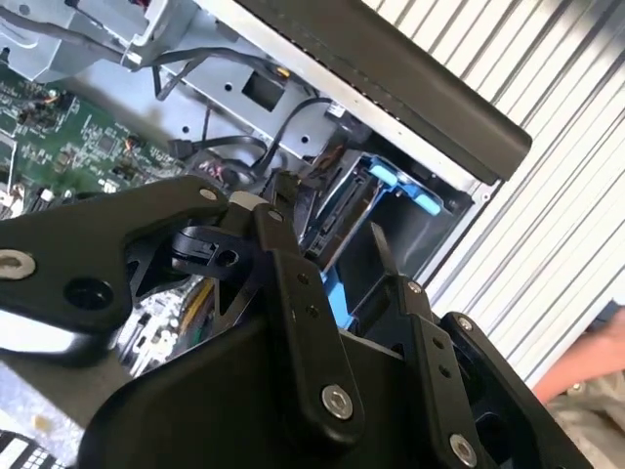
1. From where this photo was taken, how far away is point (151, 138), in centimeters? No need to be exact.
Depth: 34cm.
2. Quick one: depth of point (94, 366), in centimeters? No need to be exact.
6cm, roughly.
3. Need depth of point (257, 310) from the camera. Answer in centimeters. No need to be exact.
Estimated at 9cm.
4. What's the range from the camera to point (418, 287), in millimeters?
That's 121mm.
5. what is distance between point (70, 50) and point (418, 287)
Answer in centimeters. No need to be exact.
27cm or so.
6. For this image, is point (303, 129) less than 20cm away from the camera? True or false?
False.
